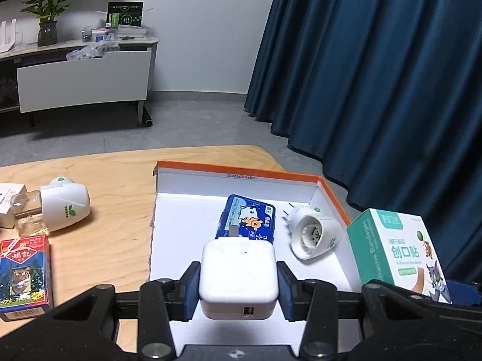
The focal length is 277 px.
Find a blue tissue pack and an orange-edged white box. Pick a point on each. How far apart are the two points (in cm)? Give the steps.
Blue tissue pack: at (247, 220), depth ≈ 29.3 cm
Orange-edged white box: at (330, 194), depth ≈ 35.6 cm
Gap across the image ≈ 11.7 cm
Depth gap = 35.6 − 29.3 = 6.3 cm
Distance = √(gap across the image² + depth gap²) = √(11.7² + 6.3²) = 13.3 cm
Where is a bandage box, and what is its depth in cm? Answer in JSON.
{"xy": [396, 255], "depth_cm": 16.1}
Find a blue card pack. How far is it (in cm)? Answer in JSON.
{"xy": [24, 279], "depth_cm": 18.6}
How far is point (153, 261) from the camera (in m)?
0.265
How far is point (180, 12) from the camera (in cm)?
125.7
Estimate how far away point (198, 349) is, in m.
0.060
